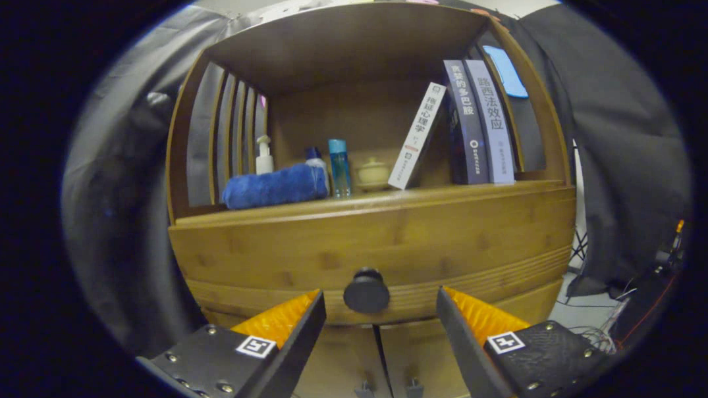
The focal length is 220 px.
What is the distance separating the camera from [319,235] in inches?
7.79

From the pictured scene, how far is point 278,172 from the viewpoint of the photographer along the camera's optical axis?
1.089 ft

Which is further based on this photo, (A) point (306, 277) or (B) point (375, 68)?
(B) point (375, 68)

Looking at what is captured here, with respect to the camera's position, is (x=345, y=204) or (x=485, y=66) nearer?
(x=345, y=204)

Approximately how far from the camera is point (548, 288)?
6.71 inches

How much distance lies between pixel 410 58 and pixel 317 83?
10.35 inches

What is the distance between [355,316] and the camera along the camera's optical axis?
19.9 cm

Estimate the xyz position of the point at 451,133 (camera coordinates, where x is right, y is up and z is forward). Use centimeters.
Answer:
(19.5, 16.0, 39.3)

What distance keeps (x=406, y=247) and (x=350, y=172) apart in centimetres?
38.0

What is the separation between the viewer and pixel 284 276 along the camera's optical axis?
0.21 m

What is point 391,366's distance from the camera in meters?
0.20

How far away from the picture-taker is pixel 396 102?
21.00 inches

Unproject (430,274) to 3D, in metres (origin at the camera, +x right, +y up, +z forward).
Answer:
(0.074, -0.086, 0.191)

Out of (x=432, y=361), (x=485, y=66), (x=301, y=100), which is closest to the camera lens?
(x=432, y=361)

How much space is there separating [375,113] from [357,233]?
46.1 centimetres

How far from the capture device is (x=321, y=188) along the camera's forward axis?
1.147 ft

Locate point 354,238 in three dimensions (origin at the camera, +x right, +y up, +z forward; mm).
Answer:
(0, -41, 195)

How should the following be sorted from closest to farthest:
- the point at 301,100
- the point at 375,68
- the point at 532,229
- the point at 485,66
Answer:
the point at 532,229 < the point at 485,66 < the point at 375,68 < the point at 301,100

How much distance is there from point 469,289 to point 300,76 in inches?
24.29

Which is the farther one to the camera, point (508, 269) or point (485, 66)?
point (485, 66)

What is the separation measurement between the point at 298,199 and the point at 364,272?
0.18 m

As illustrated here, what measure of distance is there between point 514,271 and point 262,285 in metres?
0.28

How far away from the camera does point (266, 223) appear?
7.93 inches
